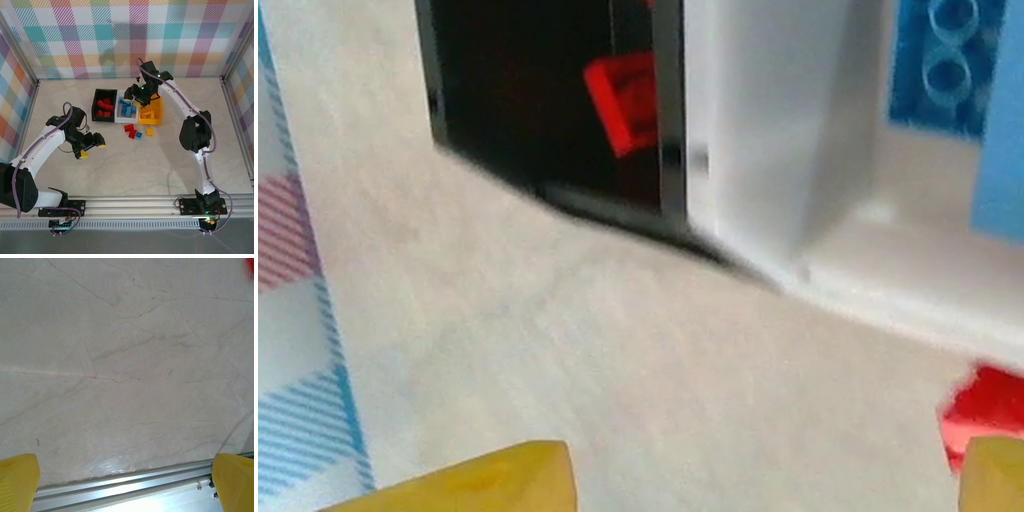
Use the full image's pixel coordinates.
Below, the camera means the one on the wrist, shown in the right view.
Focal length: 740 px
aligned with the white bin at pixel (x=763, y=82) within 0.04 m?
yes

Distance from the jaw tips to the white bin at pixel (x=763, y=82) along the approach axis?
about 4.5 in

